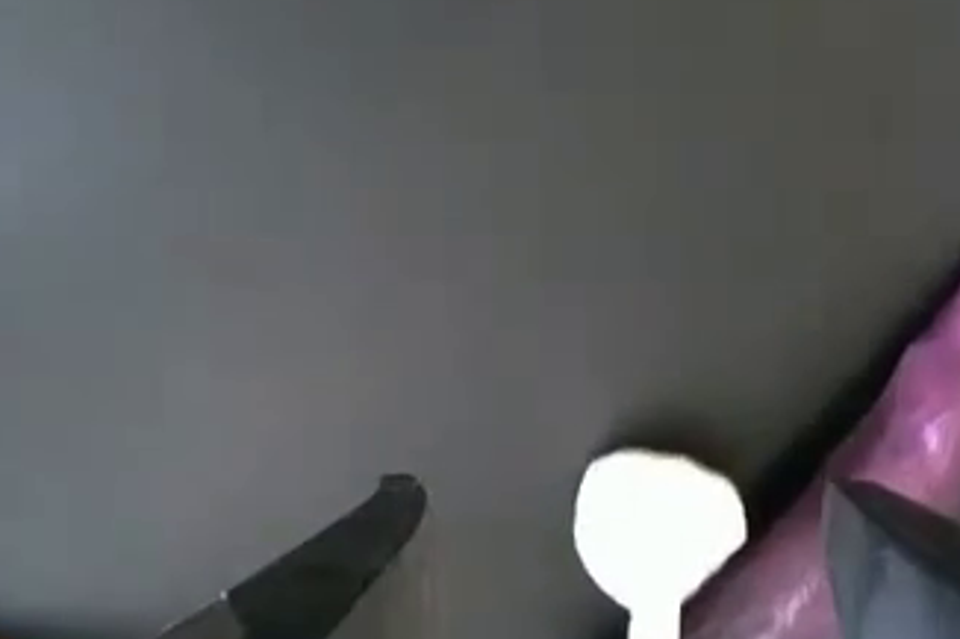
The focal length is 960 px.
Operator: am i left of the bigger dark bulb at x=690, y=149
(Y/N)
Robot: Not in view
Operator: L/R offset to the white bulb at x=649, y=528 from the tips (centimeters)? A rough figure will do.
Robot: right by 1
